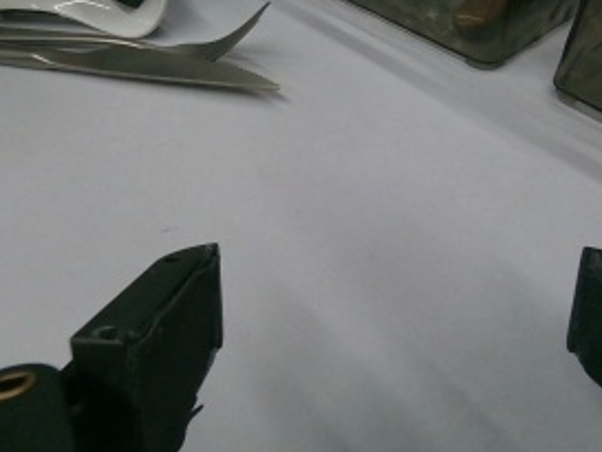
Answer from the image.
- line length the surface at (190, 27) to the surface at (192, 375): 9.1 in.
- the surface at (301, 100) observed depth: 8.4 in.
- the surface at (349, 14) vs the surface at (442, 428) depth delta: 5.5 in.
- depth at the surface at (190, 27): 10.5 in.
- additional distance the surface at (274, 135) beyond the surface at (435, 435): 3.3 in.
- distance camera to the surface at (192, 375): 3.2 in.
